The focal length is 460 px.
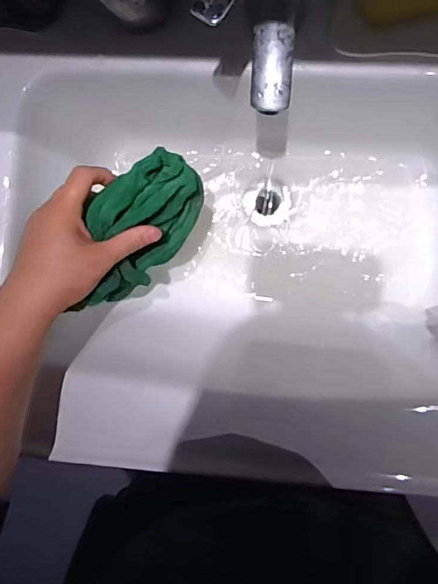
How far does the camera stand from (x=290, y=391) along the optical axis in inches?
17.84

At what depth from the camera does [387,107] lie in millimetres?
513

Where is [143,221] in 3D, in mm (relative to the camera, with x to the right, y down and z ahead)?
(-63, -60, 379)

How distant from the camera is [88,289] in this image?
0.370 meters

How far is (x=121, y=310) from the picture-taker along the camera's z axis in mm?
544

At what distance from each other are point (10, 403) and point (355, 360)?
1.043ft

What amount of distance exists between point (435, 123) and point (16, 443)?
51.1cm

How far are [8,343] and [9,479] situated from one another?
98mm

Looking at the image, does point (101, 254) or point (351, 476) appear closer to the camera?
point (101, 254)

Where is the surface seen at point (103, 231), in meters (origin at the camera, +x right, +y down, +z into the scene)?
(-0.093, -0.050, 0.371)

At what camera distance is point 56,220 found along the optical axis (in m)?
0.351

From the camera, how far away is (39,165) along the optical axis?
1.544ft

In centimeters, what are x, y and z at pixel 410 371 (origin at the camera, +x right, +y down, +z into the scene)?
(18.5, 7.5, 45.0)

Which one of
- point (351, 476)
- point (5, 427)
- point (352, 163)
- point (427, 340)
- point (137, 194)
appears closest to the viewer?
point (5, 427)

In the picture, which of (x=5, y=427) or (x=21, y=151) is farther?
(x=21, y=151)

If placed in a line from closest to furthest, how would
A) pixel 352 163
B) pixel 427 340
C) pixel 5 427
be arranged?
pixel 5 427 → pixel 427 340 → pixel 352 163

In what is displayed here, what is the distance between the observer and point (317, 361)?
484 mm

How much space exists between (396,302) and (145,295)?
299 millimetres

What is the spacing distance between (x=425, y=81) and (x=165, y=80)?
291 millimetres

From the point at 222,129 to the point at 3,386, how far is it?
36.6 centimetres

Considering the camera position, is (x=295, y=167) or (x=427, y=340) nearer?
(x=427, y=340)

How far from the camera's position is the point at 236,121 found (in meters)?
0.533

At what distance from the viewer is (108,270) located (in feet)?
1.238
